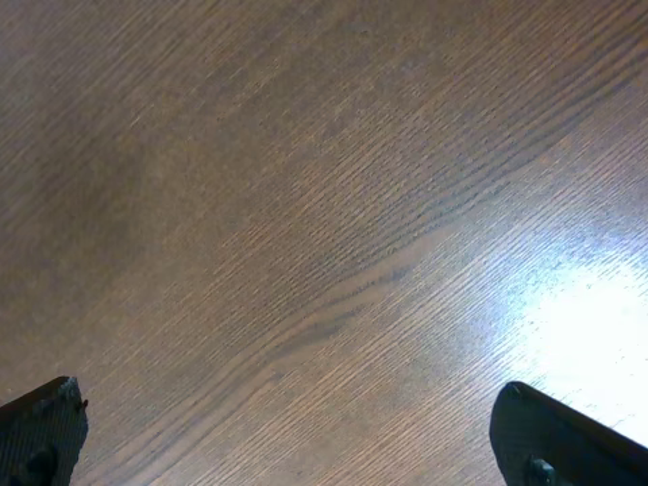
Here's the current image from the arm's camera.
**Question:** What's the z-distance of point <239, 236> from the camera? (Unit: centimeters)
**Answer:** Approximately 25.5 centimeters.

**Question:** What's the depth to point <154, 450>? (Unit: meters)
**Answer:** Its depth is about 0.263 meters.

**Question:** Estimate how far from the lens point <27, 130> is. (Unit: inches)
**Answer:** Somewhere near 9.7 inches.

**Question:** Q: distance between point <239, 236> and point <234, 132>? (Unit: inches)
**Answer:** It comes to 2.4 inches.

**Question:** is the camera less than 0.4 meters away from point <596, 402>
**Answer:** Yes.

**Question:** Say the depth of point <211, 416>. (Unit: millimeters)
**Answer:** It's about 263 millimeters away.

